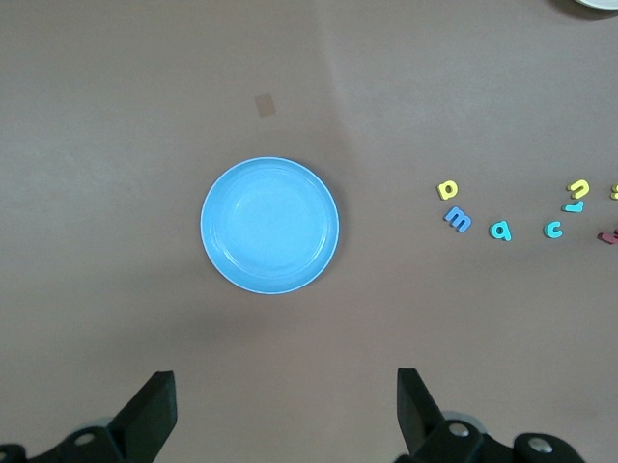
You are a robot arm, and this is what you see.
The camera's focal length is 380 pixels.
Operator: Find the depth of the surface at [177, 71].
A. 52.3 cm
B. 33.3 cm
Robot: A
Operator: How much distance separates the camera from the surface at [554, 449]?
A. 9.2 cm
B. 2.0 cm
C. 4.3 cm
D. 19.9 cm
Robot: A
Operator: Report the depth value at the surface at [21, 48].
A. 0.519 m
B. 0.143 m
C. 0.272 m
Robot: A
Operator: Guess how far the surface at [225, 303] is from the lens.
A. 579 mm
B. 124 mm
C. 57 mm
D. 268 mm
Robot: A
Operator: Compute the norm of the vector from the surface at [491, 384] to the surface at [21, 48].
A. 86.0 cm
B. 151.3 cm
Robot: A
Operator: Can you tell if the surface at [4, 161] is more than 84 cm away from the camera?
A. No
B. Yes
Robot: A
